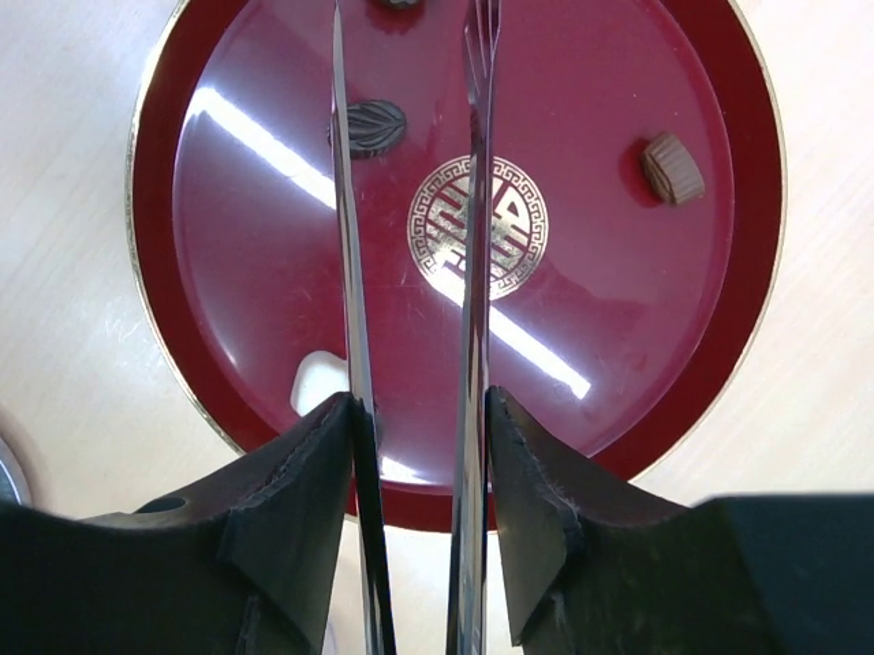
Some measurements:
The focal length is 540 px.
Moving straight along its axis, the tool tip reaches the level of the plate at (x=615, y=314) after 10.7 centimetres.
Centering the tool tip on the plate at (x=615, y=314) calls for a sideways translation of 9.8 centimetres right.
